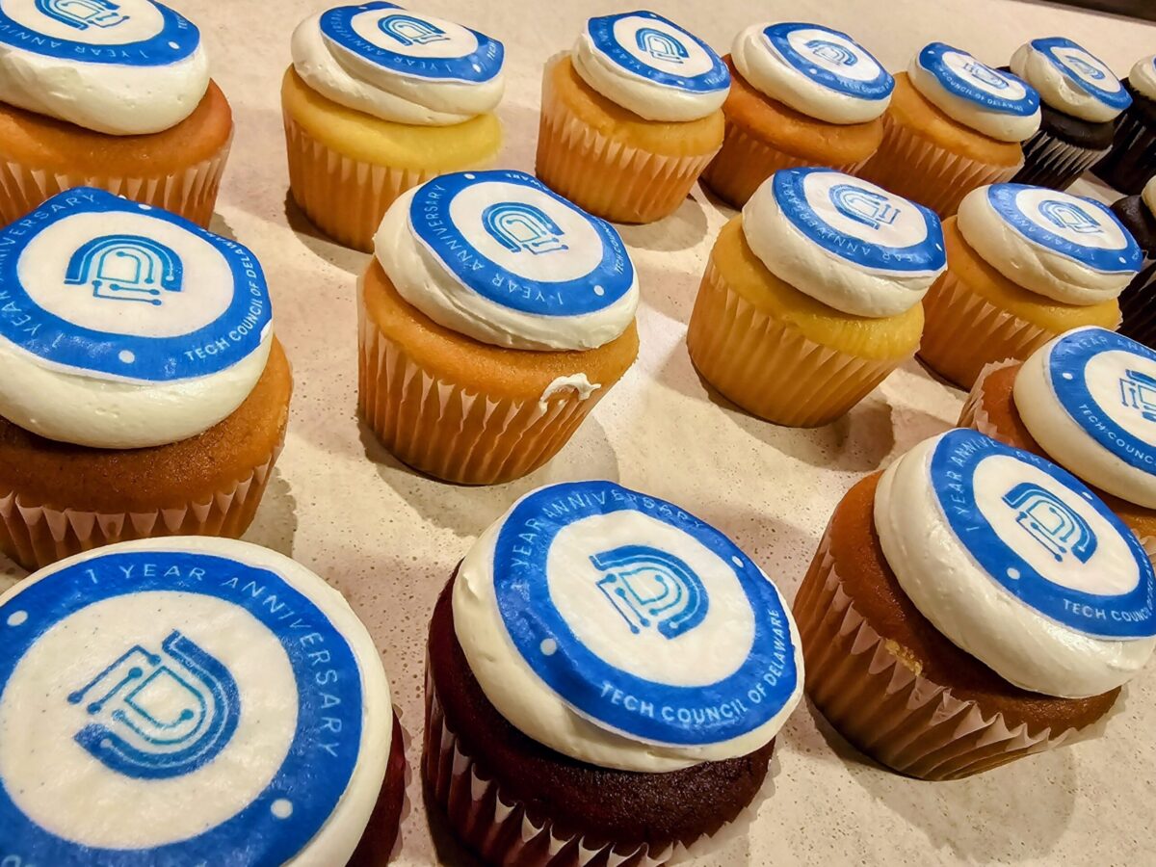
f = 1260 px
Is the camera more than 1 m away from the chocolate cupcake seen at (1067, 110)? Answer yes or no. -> No.
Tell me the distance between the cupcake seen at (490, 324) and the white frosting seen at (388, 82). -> 0.096 m.
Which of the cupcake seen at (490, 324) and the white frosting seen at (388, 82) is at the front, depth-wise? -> The cupcake.
